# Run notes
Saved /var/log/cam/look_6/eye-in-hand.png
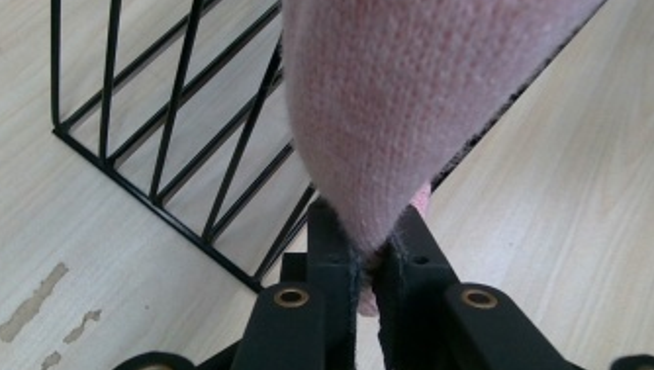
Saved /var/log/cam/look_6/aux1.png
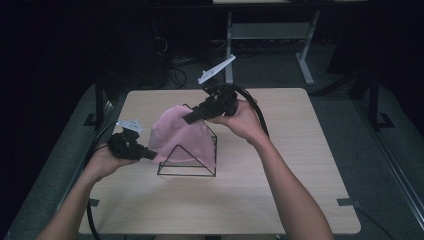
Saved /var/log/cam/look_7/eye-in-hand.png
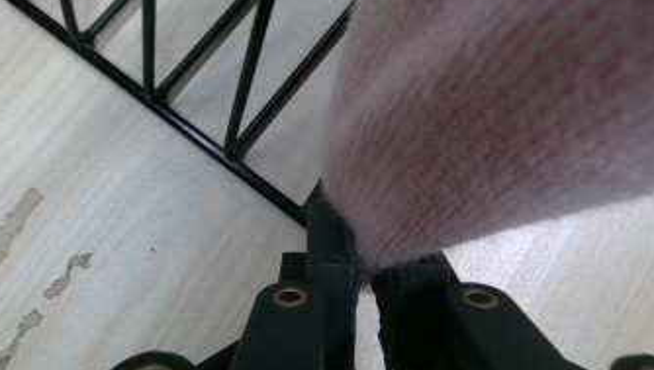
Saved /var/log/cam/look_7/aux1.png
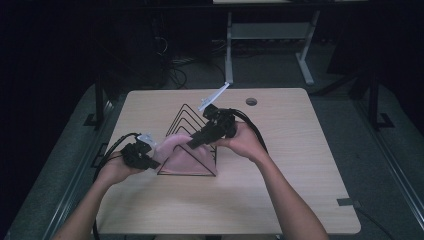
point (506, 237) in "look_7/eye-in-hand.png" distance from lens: 0.15 m
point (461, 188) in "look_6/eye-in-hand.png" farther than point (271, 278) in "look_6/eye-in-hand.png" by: 0.04 m
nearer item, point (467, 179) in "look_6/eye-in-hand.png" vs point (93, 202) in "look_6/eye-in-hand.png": Point (93, 202) in "look_6/eye-in-hand.png"
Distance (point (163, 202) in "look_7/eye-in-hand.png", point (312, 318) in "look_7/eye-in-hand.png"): 0.09 m
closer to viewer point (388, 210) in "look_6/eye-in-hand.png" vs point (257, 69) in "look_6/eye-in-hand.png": Point (388, 210) in "look_6/eye-in-hand.png"
